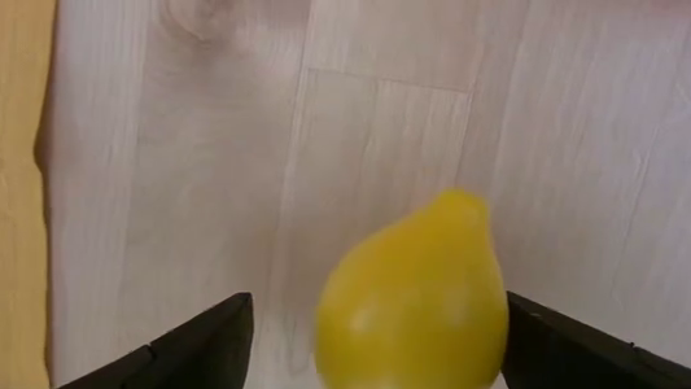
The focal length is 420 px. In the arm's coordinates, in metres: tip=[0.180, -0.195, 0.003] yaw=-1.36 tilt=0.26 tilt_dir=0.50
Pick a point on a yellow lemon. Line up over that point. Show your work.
Yellow lemon: pixel (414, 318)
Going straight down, the gripper lands at: (361, 310)
Offset right in the image ≈ 0.011 m
Offset up in the image ≈ 0.004 m
Image right, in the arm's axes = (cos(yaw), sin(yaw)) = (cos(-1.36), sin(-1.36)) = (0.209, -0.978)
Image up, in the arm's axes = (-sin(yaw), cos(yaw)) = (0.978, 0.209)
Move = offset right * image right + offset up * image up = 0.011 * (0.209, -0.978) + 0.004 * (0.978, 0.209) = (0.006, -0.010) m
Target = tip + move = (0.180, -0.195) + (0.006, -0.010) = (0.186, -0.205) m
Length of the move = sqrt(0.006^2 + (-0.010)^2) = 0.012 m
Lined up before moving (within 0.02 m)? 0.012 < 0.02, so yes
